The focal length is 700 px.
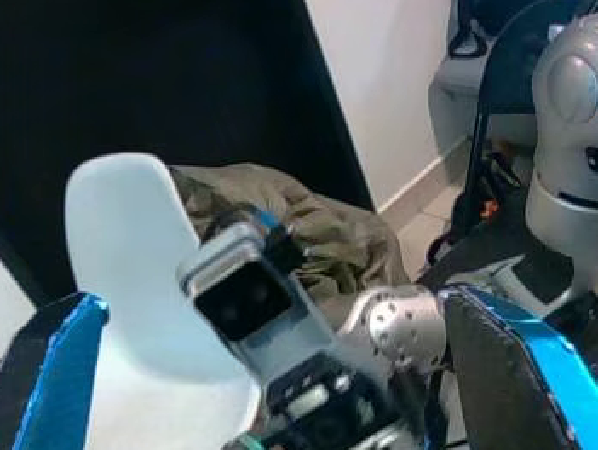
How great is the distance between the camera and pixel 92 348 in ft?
0.334

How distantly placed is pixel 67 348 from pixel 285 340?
0.904ft

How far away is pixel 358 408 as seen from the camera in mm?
345

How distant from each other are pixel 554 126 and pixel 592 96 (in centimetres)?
3.6

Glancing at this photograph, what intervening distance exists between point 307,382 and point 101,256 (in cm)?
77.7

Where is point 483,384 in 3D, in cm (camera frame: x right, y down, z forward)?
(2.6, 2.3, 10.2)

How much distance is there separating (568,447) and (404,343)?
346mm

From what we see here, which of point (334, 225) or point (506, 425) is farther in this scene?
point (334, 225)

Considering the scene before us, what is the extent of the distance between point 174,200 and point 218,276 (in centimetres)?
64.2

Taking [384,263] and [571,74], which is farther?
[384,263]

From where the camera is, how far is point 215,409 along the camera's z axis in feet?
3.354

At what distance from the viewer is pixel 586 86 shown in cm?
35.4

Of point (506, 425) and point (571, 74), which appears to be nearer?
point (506, 425)

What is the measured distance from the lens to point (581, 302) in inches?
16.71

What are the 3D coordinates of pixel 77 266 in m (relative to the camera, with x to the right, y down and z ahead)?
(-0.358, 0.067, 1.088)

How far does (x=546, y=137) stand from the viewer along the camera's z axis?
40.4cm

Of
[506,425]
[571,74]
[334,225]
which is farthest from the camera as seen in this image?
[334,225]

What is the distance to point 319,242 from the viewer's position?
4.031ft

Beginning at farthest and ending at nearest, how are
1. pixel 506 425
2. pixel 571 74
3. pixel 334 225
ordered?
pixel 334 225 → pixel 571 74 → pixel 506 425

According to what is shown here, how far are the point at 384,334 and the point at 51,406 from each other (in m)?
0.349

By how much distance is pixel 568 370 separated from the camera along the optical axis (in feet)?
0.282

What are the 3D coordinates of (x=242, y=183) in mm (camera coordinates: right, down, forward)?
(-104, -75, 1260)

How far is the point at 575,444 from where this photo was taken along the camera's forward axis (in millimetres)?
77
